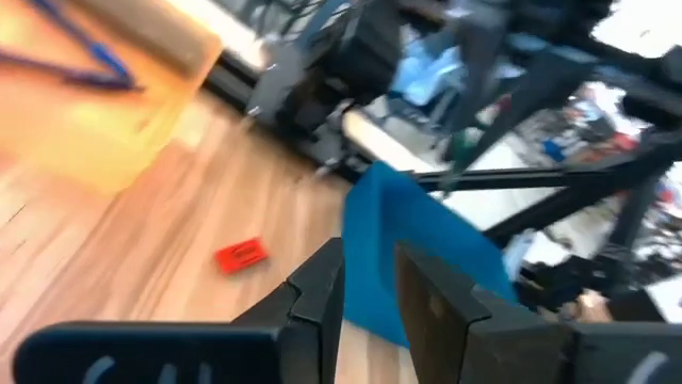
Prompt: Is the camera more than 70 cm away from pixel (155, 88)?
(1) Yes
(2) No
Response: 2

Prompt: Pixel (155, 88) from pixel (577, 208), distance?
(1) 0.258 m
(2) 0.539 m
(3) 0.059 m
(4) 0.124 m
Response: 2

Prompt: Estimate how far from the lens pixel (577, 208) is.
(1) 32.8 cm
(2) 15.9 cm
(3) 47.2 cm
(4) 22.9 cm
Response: 3

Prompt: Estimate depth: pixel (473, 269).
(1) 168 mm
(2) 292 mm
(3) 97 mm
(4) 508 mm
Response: 4

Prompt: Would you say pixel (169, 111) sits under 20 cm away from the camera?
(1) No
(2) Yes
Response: 1

